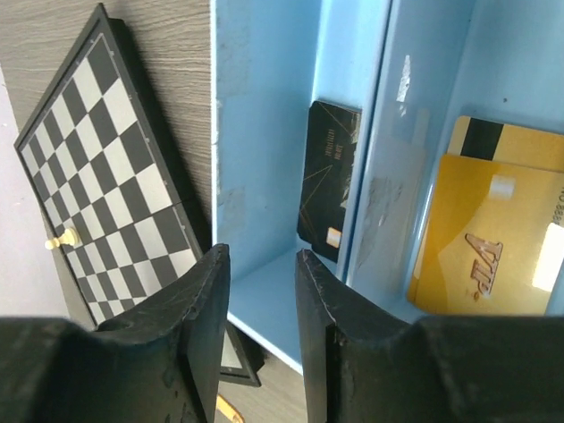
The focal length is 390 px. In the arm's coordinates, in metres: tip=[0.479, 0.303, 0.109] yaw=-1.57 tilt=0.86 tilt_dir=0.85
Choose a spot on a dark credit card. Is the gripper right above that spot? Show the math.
Dark credit card: pixel (328, 177)
Where the gripper would land: (364, 200)
Error right in the image: about -0.024 m
Error up in the image: about 0.009 m
Image right, in the arm's axes = (cos(yaw), sin(yaw)) = (cos(-1.57), sin(-1.57)) = (0.001, -1.000)
Image up, in the arm's axes = (-sin(yaw), cos(yaw)) = (1.000, 0.001)
Move = error right * image right + error up * image up = -0.024 * (0.001, -1.000) + 0.009 * (1.000, 0.001) = (0.009, 0.024) m
Target = tip + move = (0.479, 0.303) + (0.009, 0.024) = (0.488, 0.327) m
Length of the move = sqrt(0.009^2 + 0.024^2) = 0.026 m
Lined up (within 0.02 m)? 0.026 >= 0.02, so no
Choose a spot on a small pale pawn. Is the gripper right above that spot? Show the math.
Small pale pawn: pixel (61, 238)
Where the gripper would land: (364, 200)
Error right in the image: about -0.365 m
Error up in the image: about -0.122 m
Image right, in the arm's axes = (cos(yaw), sin(yaw)) = (cos(-1.57), sin(-1.57)) = (0.001, -1.000)
Image up, in the arm's axes = (-sin(yaw), cos(yaw)) = (1.000, 0.001)
Move = error right * image right + error up * image up = -0.365 * (0.001, -1.000) + (-0.122) * (1.000, 0.001) = (-0.122, 0.365) m
Target = tip + move = (0.479, 0.303) + (-0.122, 0.365) = (0.357, 0.668) m
Length of the move = sqrt((-0.122)^2 + 0.365^2) = 0.385 m
Lined up (within 0.02 m)? 0.385 >= 0.02, so no
